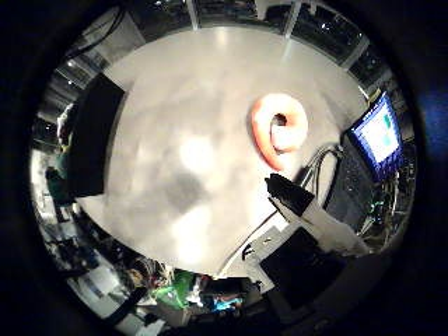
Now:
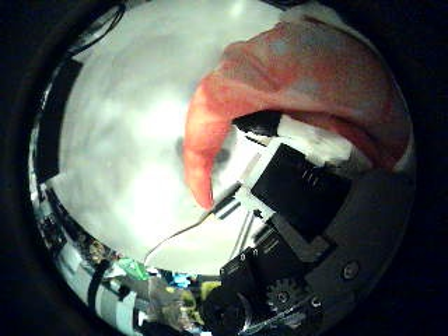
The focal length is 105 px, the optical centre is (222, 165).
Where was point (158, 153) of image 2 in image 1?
[249, 154]
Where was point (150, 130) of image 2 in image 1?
[240, 140]
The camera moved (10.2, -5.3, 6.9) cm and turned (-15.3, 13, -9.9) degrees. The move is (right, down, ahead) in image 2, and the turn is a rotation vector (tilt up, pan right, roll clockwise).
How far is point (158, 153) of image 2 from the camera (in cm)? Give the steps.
Same point in image 1: (249, 154)
Lens distortion: too large to triangulate
Depth ~ 13.0 cm
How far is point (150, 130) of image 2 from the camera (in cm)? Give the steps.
Same point in image 1: (240, 140)
Lens distortion: too large to triangulate
Depth ~ 12.2 cm
